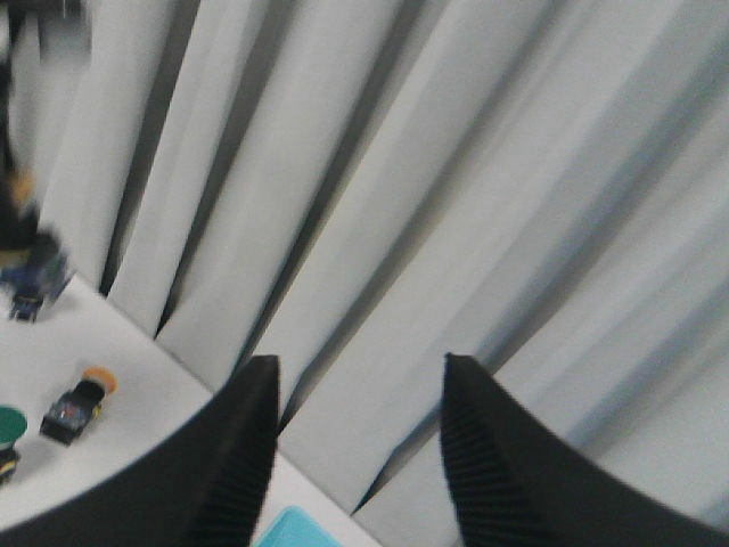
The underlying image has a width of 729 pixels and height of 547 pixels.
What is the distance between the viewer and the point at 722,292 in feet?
1.497

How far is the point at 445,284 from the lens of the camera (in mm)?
503

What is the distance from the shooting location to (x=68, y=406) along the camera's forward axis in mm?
564

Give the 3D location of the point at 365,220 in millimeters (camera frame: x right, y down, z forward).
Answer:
(4, -38, 530)

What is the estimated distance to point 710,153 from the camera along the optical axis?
430mm

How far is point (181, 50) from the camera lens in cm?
61.4

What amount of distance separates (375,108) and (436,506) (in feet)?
1.377

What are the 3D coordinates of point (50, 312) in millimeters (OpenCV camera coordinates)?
(-376, 64, 686)

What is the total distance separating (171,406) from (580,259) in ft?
1.579

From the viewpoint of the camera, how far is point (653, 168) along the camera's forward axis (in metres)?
0.467

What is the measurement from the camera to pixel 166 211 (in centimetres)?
63.9

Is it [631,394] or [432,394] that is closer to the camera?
[631,394]

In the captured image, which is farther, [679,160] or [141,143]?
[141,143]

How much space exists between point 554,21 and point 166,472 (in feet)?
1.640

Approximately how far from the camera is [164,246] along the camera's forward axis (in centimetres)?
66.3

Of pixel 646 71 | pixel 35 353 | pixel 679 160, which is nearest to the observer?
pixel 646 71

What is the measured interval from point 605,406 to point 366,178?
0.302 m

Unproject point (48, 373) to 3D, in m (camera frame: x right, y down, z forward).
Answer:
(-0.342, 0.124, 0.620)

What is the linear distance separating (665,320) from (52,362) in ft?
2.038

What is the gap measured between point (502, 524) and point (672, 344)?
1.568 ft

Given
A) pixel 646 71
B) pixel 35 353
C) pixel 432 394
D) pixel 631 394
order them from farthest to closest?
pixel 35 353 → pixel 432 394 → pixel 631 394 → pixel 646 71

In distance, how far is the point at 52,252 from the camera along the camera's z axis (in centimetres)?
34.7

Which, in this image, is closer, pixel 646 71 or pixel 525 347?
pixel 646 71
